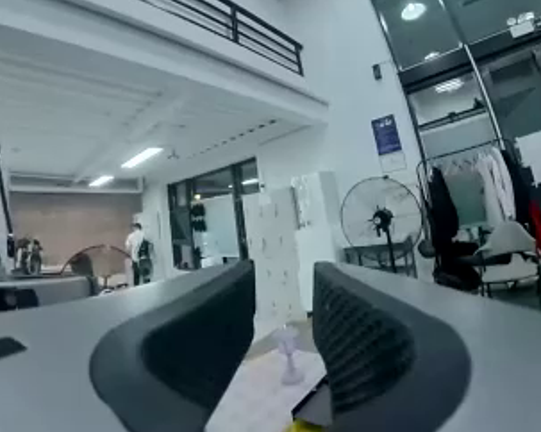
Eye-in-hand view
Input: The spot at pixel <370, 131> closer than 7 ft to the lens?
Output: no
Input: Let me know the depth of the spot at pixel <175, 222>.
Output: ~22.9 ft
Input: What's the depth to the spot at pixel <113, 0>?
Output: ~4.5 ft
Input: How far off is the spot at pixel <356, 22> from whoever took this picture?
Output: ~10.6 ft
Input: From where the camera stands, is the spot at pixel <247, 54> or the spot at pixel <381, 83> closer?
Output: the spot at pixel <247, 54>
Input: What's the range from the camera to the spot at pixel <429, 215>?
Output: ~9.6 ft
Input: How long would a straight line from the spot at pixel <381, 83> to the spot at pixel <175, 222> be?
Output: ~19.1 ft
